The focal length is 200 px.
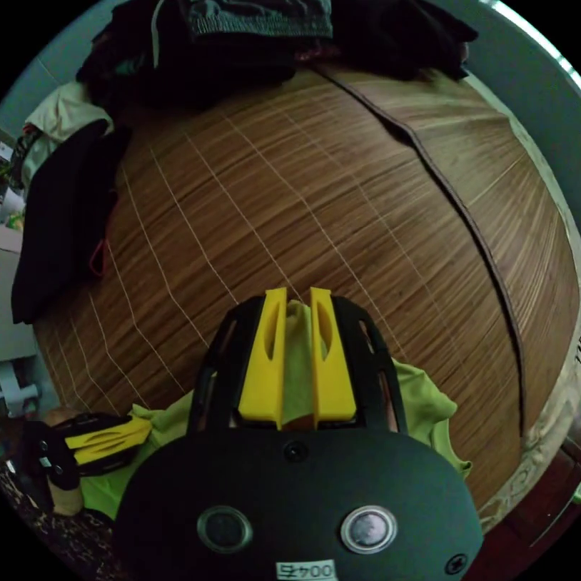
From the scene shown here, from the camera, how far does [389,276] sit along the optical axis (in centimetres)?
19.5

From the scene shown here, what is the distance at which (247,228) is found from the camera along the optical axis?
20.0 centimetres

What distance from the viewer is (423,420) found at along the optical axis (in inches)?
6.91

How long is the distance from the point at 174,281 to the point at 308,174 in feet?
0.620

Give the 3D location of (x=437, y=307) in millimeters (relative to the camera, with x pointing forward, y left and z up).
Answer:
(193, -170, -17)

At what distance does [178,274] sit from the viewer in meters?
0.196

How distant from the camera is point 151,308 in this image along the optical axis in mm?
193

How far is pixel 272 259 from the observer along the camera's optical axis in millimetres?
197

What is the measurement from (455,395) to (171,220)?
417mm

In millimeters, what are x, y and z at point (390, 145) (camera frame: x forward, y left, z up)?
(211, -133, 200)

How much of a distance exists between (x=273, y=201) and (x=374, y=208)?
4.43 inches

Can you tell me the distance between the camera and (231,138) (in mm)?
212

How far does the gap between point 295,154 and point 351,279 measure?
0.533ft

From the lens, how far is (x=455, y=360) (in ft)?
0.614

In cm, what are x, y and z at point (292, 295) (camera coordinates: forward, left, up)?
(19.4, -0.2, -0.5)

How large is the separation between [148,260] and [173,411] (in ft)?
0.557

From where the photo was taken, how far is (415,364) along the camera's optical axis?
0.187m

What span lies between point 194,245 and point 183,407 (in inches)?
6.71
